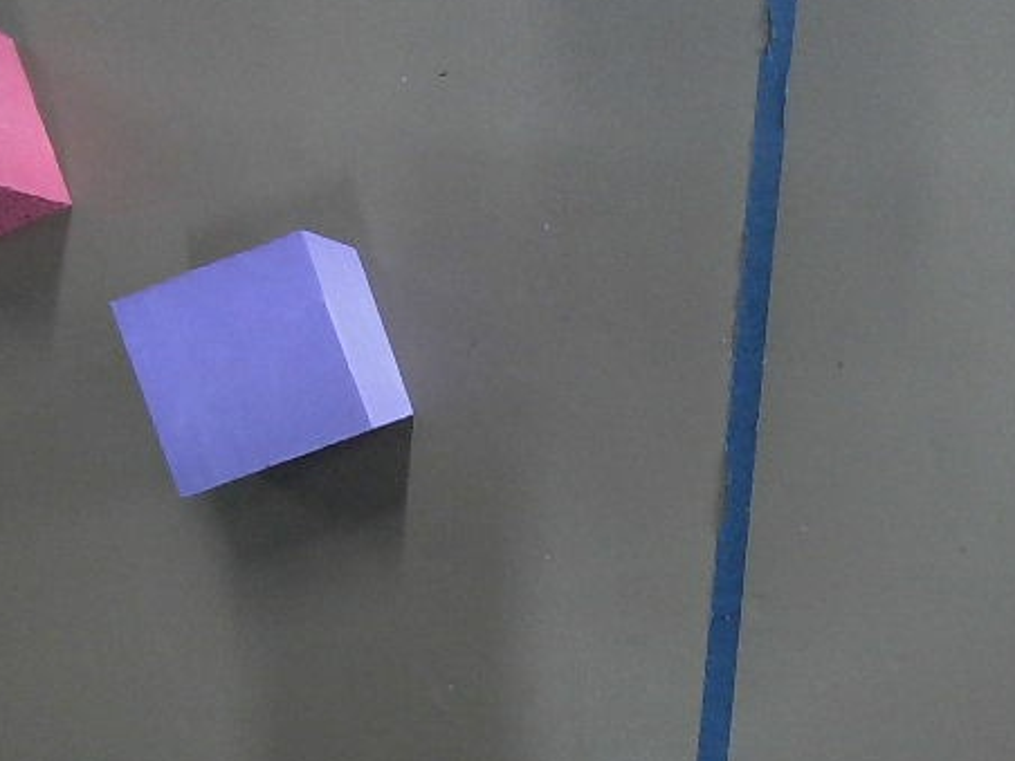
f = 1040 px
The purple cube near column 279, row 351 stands 64 mm high.
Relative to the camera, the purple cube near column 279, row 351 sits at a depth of 289 mm.
